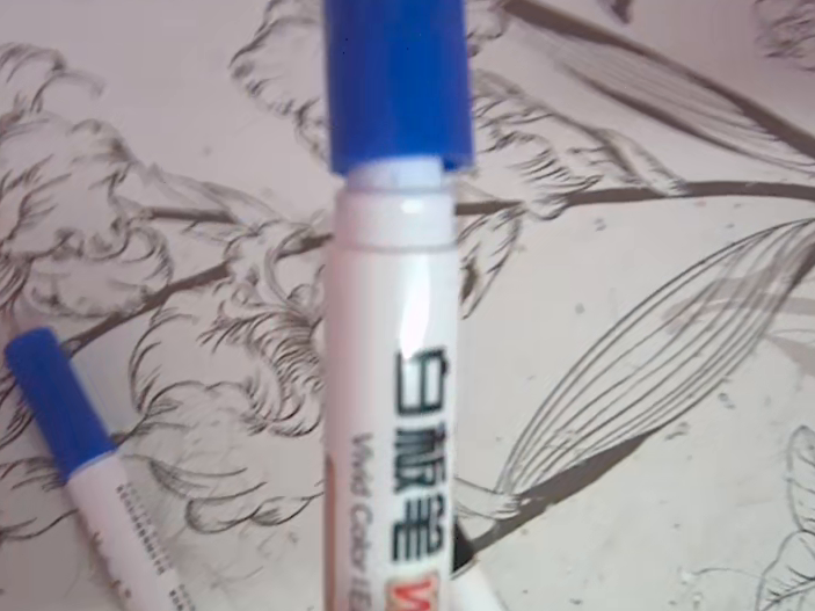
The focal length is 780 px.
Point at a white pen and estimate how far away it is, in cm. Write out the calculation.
Position in the image: (393, 6)
Edges: (324, 400), (452, 399)
Apparent span = √((452 − 324)² + (400 − 399)²) = 128 px
Physical span ≈ 1.2 cm
Depth = focal length × physical span / apparent span = 780 × 1.2 / 128 = 7.3 cm
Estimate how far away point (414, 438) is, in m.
0.076
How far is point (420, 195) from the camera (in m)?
0.072
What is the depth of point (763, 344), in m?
0.269
